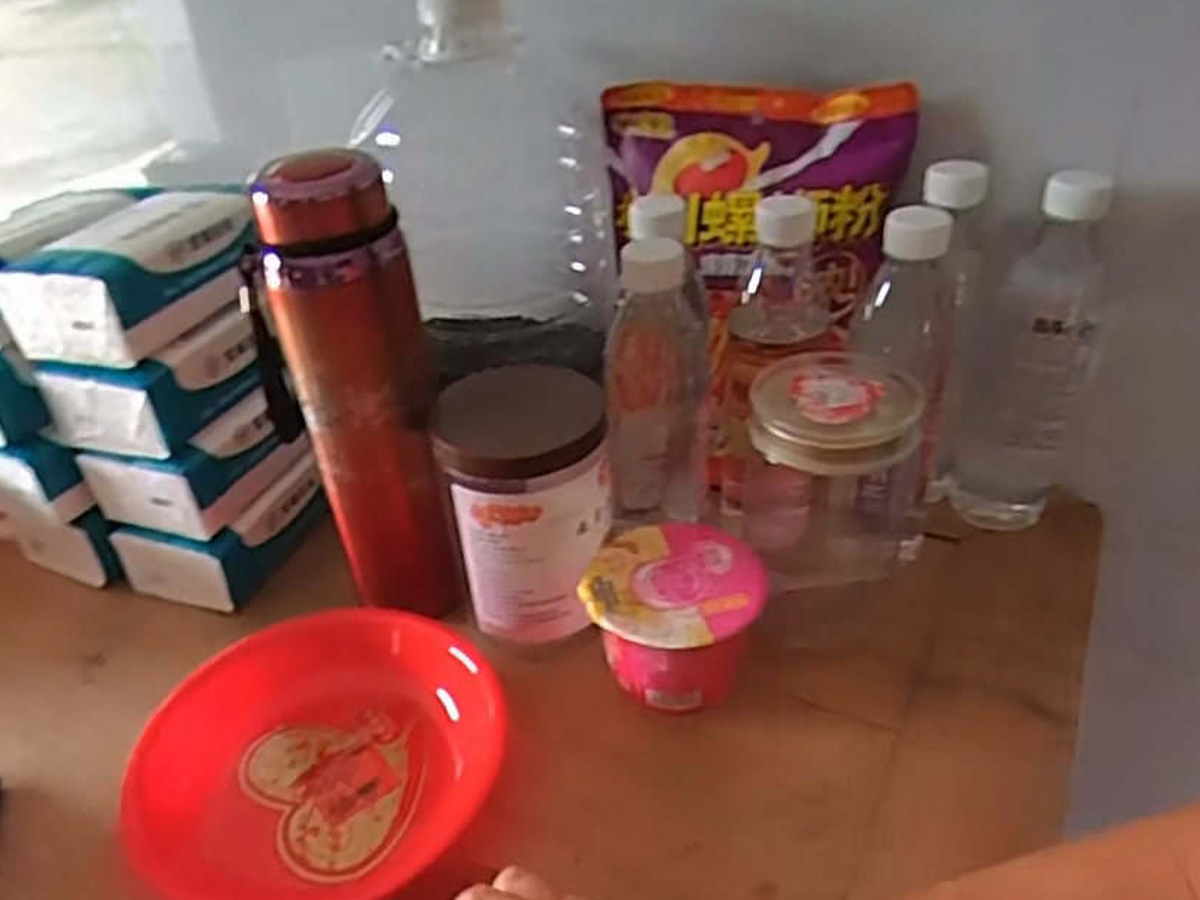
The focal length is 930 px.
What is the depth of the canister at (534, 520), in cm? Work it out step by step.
Edge pixels: (516, 365), (536, 645)
Real size: about 16.4 cm
Size in pixels = sqrt((536 - 516)^2 + (645 - 365)^2) = 281 px
Depth = focal length * real size / size in pixels = 930 * 16.4 / 281 = 54.3 cm
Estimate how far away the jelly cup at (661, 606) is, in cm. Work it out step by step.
Edge pixels: (577, 595), (768, 595)
Real size: about 10.7 cm
Size in pixels = 768 - 577 = 191 px
Depth = focal length * real size / size in pixels = 930 * 10.7 / 191 = 52.1 cm
